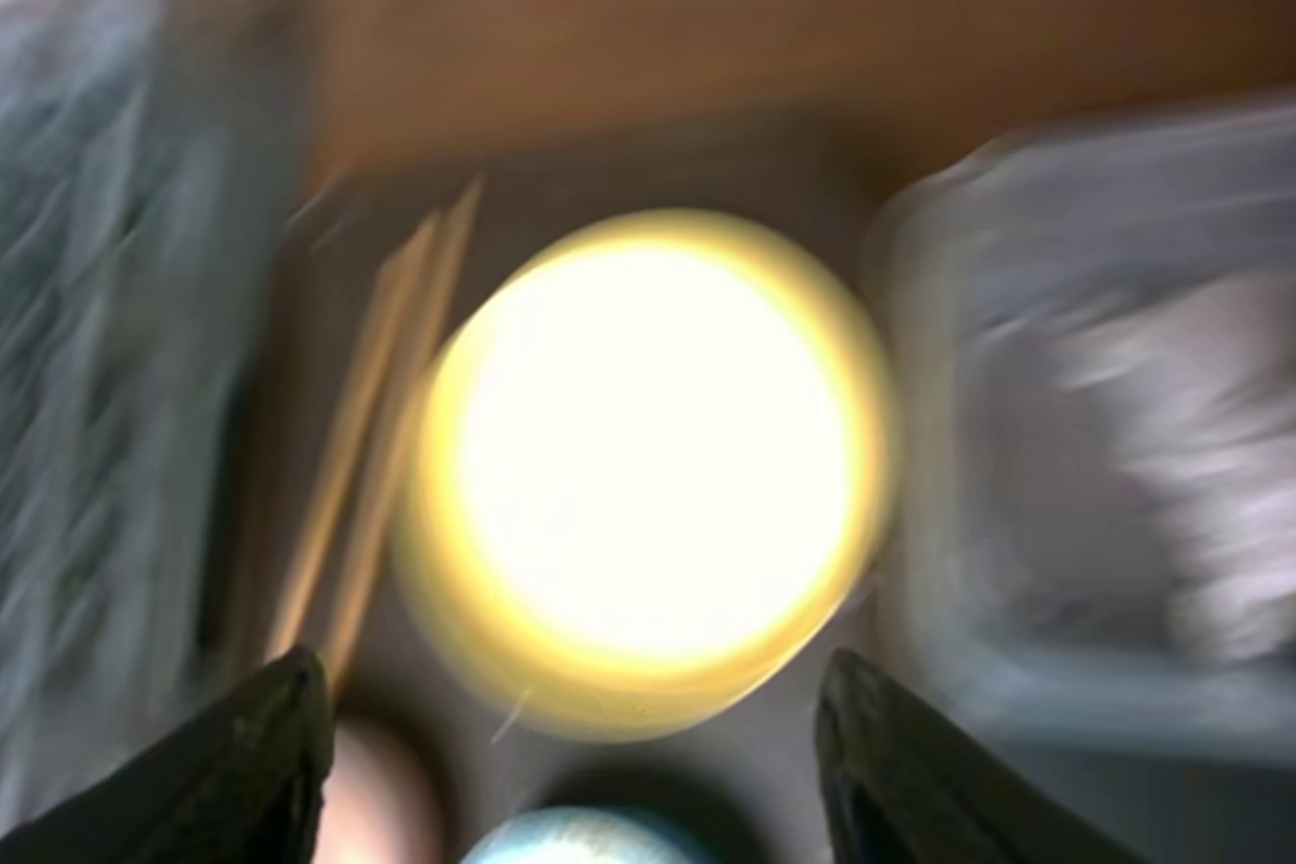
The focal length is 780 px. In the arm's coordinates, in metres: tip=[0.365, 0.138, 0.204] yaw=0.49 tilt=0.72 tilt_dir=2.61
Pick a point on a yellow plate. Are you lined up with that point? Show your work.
Yellow plate: at (649, 488)
Spot straight below the gripper: (804, 615)
Offset right in the picture ≈ -0.060 m
Offset up in the picture ≈ 0.048 m
Picture right, in the arm's axes = (cos(yaw), sin(yaw)) = (cos(0.49), sin(0.49)) = (0.882, 0.471)
Picture up, in the arm's axes = (-sin(yaw), cos(yaw)) = (-0.471, 0.882)
Move = offset right · picture right + offset up · picture up = -0.060 · (0.882, 0.471) + 0.048 · (-0.471, 0.882) = (-0.076, 0.014) m
New position = tip + move = (0.365, 0.138) + (-0.076, 0.014) = (0.289, 0.152) m
Length of the move = √((-0.076)² + 0.014²) = 0.077 m
Lined up (within 0.02 m)? 0.077 ≥ 0.02, so no
